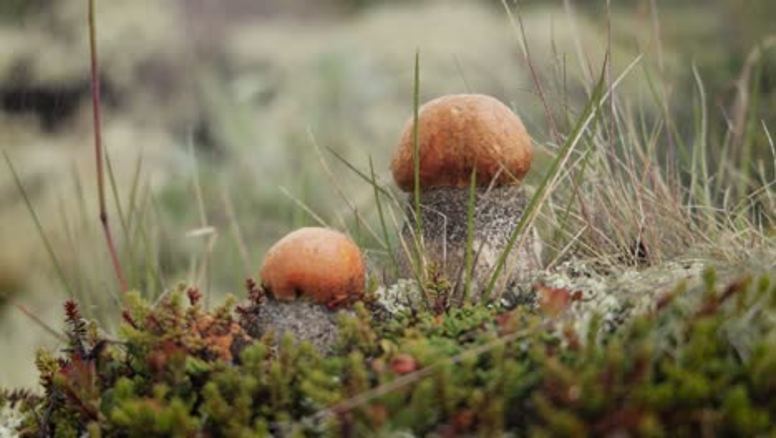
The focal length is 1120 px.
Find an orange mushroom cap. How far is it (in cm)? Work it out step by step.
Location: (463, 145)
Edges: (393, 156), (529, 136)
Size in the image = √((529 - 393)² + (156 - 136)²) = 137 px
Actual size ≈ 5.5 cm
Distance from the camera = focal length × actual size / size in the image = 1120 × 5.5 / 137 = 45.0 cm
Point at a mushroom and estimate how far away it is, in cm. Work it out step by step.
Location: (450, 183)
Edges: (453, 95), (481, 292)
Size in the image = √((481 - 453)² + (292 - 95)²) = 199 px
Actual size ≈ 8.1 cm
Distance from the camera = focal length × actual size / size in the image = 1120 × 8.1 / 199 = 45.6 cm
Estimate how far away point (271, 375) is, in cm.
37.4
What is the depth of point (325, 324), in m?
0.419
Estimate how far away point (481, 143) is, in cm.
44.6
